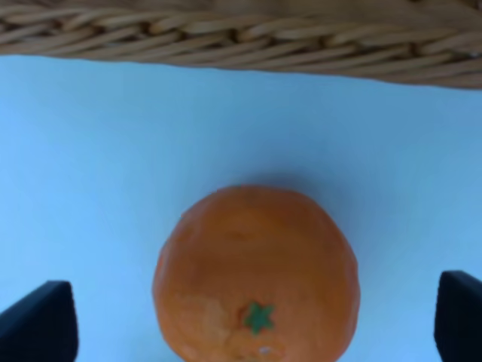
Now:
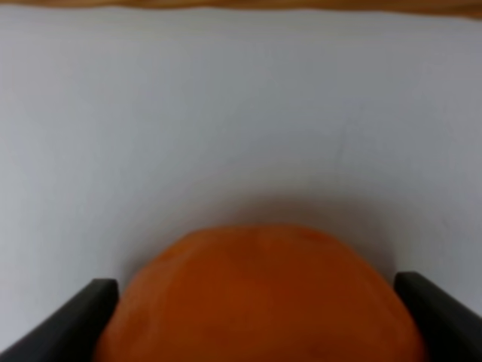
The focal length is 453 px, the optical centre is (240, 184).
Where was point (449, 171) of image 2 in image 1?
[396, 165]
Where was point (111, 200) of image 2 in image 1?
[168, 174]
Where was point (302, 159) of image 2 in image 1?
[297, 152]
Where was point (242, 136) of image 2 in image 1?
[257, 135]
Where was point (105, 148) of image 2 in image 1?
[167, 139]
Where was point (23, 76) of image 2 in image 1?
[118, 90]
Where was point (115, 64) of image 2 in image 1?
[177, 85]
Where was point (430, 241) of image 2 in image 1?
[381, 212]
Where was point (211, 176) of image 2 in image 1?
[235, 161]
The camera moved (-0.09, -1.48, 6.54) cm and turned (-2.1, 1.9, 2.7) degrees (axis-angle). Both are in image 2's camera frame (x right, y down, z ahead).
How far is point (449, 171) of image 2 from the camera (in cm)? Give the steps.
Same point in image 1: (396, 165)
Lens distortion: small
Corrected for the turn = (396, 165) rotated by (2.1, -1.9, -2.7) degrees = (378, 142)
Shift in x = 378 - 449 = -71 px
Pixels from centre = 378 - 240 = 138 px
Depth = (focal length * move right - pixels from centre * move ahead) / shift = (453 * (-0.09) - 138 * 6.54) / (-71) = (-40.77 - 902.52) / (-71) = -943.29 / (-71) = 13.3 cm
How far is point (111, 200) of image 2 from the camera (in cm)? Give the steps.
Same point in image 1: (168, 174)
Lens distortion: small
Corrected for the turn = (168, 174) rotated by (2.1, -1.9, -2.7) degrees = (152, 161)
Shift in x = 152 - 111 = 41 px
Pixels from centre = 152 - 240 = -88 px
Depth = (focal length * move right - pixels from centre * move ahead) / shift = (453 * (-0.09) - (-88) * 6.54) / 41 = (-40.77 - (-575.52)) / 41 = 534.75 / 41 = 13.0 cm
